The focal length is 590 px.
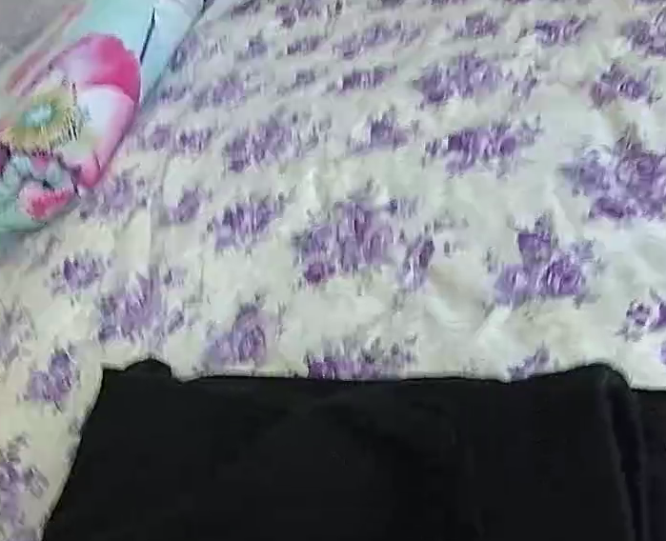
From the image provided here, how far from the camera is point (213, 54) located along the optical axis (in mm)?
662

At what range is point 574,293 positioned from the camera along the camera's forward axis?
24.0cm

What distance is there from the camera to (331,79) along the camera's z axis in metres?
0.486

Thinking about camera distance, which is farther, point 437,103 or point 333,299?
point 437,103

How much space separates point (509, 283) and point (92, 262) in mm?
332

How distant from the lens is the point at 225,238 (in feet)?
1.267

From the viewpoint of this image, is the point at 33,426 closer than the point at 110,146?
Yes

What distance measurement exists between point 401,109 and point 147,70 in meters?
0.366

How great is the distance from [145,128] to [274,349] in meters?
0.397

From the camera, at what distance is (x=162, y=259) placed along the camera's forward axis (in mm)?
406

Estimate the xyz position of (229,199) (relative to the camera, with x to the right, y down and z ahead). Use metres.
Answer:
(-0.073, -0.053, 0.417)

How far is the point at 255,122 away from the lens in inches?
19.21

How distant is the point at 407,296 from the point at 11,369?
0.998 feet

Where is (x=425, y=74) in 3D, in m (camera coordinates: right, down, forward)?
(0.069, -0.149, 0.420)

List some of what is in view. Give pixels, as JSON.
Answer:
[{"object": "black pants", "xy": [377, 482]}]

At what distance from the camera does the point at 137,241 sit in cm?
43.7

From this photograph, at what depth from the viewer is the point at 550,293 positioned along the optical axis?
0.801ft

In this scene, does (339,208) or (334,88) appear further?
(334,88)
